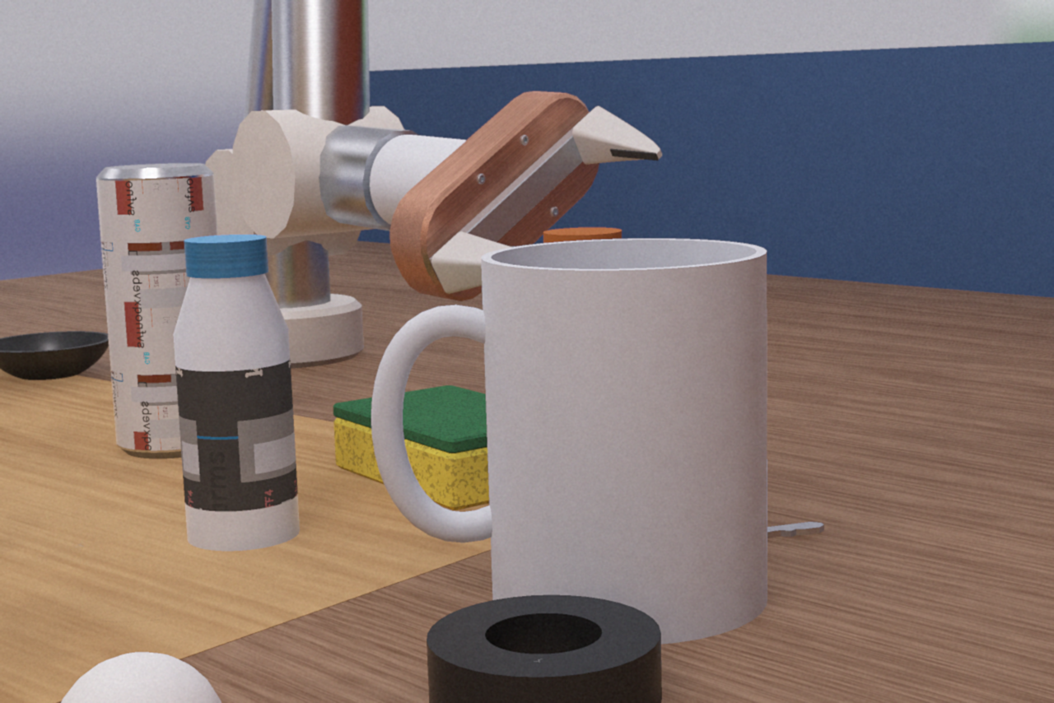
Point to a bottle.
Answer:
[235, 399]

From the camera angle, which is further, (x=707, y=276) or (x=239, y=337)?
(x=239, y=337)

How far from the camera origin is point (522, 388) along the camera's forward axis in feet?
1.52

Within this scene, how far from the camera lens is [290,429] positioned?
1.900 feet

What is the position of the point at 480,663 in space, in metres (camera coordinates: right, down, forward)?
(-0.012, 0.081, 0.401)

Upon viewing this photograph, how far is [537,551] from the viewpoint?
47.0 centimetres

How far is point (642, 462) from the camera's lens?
0.45m

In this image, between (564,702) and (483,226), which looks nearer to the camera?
(564,702)

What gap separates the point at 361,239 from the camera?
1.73 meters

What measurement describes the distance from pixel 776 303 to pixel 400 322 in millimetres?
281

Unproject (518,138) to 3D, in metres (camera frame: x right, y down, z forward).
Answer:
(-0.004, -0.105, 0.765)

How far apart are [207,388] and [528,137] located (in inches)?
10.54

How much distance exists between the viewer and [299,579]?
534 mm

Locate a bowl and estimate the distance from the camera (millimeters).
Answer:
(51, 359), 910 millimeters

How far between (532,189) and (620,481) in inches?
13.26

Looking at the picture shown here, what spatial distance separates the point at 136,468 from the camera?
70.0cm

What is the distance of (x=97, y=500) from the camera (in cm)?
64.8

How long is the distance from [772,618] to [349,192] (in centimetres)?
41.7

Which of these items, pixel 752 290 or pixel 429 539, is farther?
pixel 429 539
